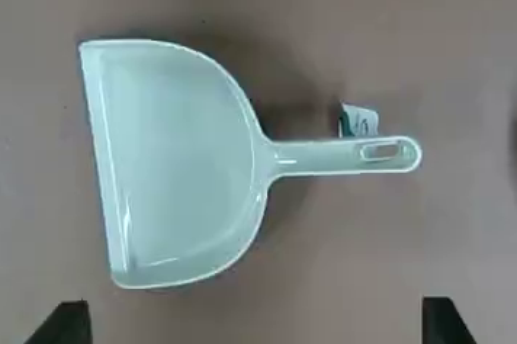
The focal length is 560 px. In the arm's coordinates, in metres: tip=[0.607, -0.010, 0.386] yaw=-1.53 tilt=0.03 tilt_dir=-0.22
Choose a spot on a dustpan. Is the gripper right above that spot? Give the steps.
Dustpan: pixel (180, 161)
Spot straight below the gripper: (281, 128)
Offset right in the picture ≈ -0.096 m
Offset up in the picture ≈ -0.031 m
Picture right, in the arm's axes = (cos(yaw), sin(yaw)) = (cos(-1.53), sin(-1.53)) = (0.041, -0.999)
Picture up, in the arm's axes = (-sin(yaw), cos(yaw)) = (0.999, 0.041)
Move = offset right × picture right + offset up × picture up = -0.096 × (0.041, -0.999) + (-0.031) × (0.999, 0.041) = (-0.035, 0.095) m
New position = tip + move = (0.607, -0.010) + (-0.035, 0.095) = (0.572, 0.085) m
Distance to move = √((-0.035)² + 0.095²) = 0.101 m
Lined up (within 0.02 m)? 0.101 ≥ 0.02, so no
